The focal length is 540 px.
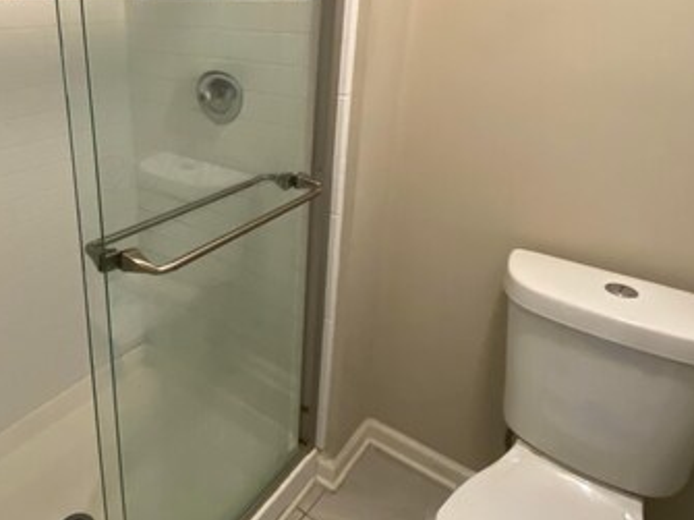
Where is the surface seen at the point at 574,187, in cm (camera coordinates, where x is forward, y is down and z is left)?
(133, -18, -48)

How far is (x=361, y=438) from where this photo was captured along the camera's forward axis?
1.85 metres

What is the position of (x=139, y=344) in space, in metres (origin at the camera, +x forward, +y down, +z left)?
(1.10, 0.17, 0.43)

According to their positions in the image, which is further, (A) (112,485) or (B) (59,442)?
(B) (59,442)

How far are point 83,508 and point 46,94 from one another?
3.96 feet

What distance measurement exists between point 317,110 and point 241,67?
0.71ft

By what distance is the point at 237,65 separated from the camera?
48.9 inches

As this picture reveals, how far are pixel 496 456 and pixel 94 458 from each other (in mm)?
1172

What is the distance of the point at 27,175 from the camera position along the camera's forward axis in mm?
1459

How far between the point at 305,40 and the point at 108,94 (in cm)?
51

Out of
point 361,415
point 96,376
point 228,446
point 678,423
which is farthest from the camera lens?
point 361,415

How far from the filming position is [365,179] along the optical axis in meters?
1.39

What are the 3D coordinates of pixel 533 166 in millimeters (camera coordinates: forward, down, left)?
(1349, -226, -404)

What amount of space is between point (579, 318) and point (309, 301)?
0.60 metres

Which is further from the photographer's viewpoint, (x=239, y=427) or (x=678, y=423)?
(x=239, y=427)

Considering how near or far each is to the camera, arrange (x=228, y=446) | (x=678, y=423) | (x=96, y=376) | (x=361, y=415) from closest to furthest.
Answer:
(x=96, y=376) → (x=678, y=423) → (x=228, y=446) → (x=361, y=415)

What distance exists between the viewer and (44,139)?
4.82 ft

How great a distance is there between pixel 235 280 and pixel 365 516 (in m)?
0.77

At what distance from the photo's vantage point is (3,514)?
149cm

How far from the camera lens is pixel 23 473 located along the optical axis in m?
1.60

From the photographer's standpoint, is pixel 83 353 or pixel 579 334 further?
pixel 83 353

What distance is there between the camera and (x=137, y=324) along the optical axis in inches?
42.3

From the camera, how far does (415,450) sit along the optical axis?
182 cm
